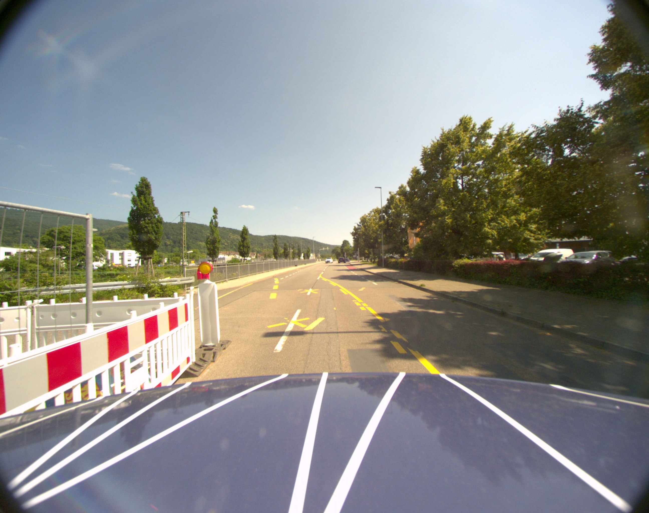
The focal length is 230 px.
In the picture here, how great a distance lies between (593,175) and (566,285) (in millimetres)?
3313

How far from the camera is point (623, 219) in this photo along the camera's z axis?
230 inches

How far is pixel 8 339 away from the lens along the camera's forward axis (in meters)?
3.03

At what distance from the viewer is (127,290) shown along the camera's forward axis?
9613 millimetres

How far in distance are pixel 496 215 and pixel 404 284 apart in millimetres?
7601

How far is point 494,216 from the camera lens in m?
14.4

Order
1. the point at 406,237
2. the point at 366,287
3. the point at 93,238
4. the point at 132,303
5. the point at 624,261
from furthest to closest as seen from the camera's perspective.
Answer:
the point at 93,238
the point at 406,237
the point at 366,287
the point at 132,303
the point at 624,261

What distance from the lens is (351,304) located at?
8.14m

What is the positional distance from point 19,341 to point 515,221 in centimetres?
1840

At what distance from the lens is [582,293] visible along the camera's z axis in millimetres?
6721

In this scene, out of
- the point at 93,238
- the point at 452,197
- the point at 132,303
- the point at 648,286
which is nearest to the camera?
the point at 648,286

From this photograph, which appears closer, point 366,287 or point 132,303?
point 132,303

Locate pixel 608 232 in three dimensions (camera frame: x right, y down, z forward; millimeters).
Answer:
(8267, -764, 6672)

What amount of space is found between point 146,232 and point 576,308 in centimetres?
1713

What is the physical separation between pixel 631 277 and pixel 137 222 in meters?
18.7

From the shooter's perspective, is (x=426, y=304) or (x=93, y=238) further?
(x=93, y=238)

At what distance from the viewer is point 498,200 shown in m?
17.5

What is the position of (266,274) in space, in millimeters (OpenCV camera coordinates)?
(-6289, 1644, 24059)

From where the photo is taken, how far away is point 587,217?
6337mm

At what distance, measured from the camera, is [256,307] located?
821 centimetres

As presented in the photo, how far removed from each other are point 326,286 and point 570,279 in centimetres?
963

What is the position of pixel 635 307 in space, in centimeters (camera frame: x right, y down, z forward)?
(756, 118, 555)
